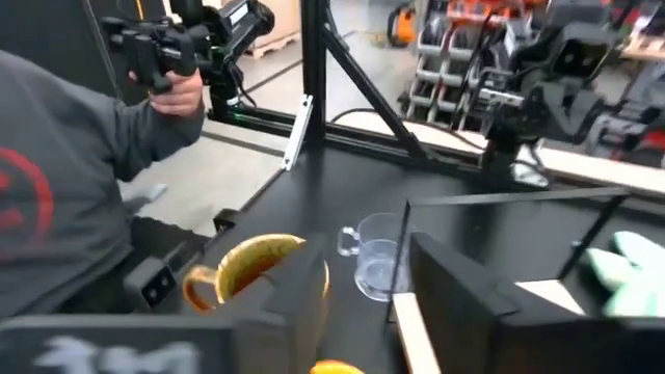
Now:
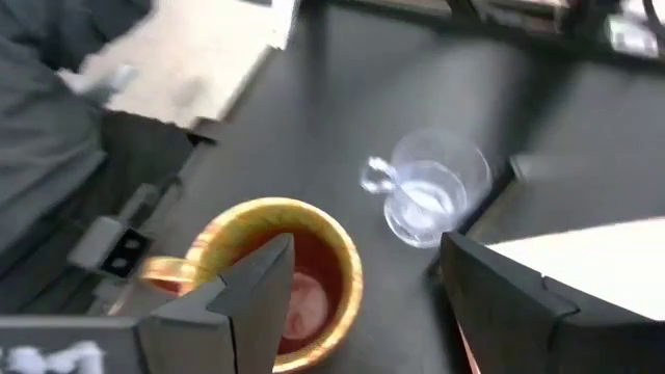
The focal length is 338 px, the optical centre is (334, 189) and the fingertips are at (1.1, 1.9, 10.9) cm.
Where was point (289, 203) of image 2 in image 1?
[288, 237]
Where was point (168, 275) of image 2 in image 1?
[205, 275]
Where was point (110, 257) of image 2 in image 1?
[149, 286]
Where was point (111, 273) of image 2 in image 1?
[146, 301]
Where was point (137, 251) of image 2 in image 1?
[165, 289]
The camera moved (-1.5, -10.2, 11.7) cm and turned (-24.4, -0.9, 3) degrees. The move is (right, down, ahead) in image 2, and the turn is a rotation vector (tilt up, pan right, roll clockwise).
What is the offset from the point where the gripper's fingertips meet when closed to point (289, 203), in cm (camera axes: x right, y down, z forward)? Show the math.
Same point in image 1: (288, 237)
Lens distortion: small
Corrected for the turn = (288, 237) rotated by (24.4, 0.9, -3) degrees = (291, 93)
Shift in y = 93 - 203 = -110 px
Pixels from centre = 93 - 189 = -96 px
Depth = (focal length * move down - pixels from centre * move ahead) / shift = (338 * (-10.2) - (-96) * 11.7) / (-110) = (-3447.6 - (-1123.2)) / (-110) = -2324.4 / (-110) = 21.1 cm
Right of the camera = (x - centre x) * depth / focal length = (289 - 334) * 21.1 / 338 = -2.8 cm
Down from the camera = (y - centre y) * depth / focal length = (203 - 189) * 21.1 / 338 = 0.9 cm
Offset = (right, down, depth) - fingertips = (-2.8, 0.9, 21.1) - (1.1, 1.9, 10.9) = (-3.9, -1.0, 10.2) cm
If I closed now, would that point be between the fingertips? no
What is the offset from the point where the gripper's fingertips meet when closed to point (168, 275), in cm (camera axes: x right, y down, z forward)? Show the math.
Same point in image 1: (205, 275)
Lens distortion: small
Corrected for the turn = (205, 275) rotated by (24.4, 0.9, -3) degrees = (214, 135)
Shift in y = 135 - 275 = -140 px
Pixels from centre = 135 - 189 = -54 px
Depth = (focal length * move down - pixels from centre * move ahead) / shift = (338 * (-10.2) - (-54) * 11.7) / (-140) = (-3447.6 - (-631.8)) / (-140) = -2815.8 / (-140) = 20.1 cm
Right of the camera = (x - centre x) * depth / focal length = (168 - 334) * 20.1 / 338 = -9.9 cm
Down from the camera = (y - centre y) * depth / focal length = (275 - 189) * 20.1 / 338 = 5.1 cm
Offset = (right, down, depth) - fingertips = (-9.9, 5.1, 20.1) - (1.1, 1.9, 10.9) = (-11.0, 3.2, 9.2) cm
If I closed now, would that point be between the fingertips? no
